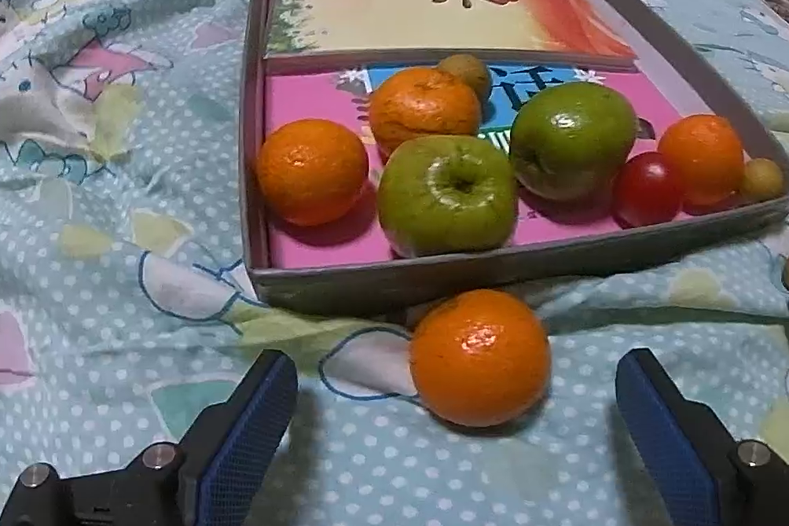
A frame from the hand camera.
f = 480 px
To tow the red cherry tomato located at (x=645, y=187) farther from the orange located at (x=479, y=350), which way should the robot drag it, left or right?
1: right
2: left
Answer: 1
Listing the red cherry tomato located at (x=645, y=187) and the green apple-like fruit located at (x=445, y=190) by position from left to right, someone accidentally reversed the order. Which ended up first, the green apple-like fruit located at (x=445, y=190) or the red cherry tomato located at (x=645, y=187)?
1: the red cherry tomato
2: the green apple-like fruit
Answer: 1
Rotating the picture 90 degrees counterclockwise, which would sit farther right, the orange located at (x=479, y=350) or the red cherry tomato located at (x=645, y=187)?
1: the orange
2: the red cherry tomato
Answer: 1
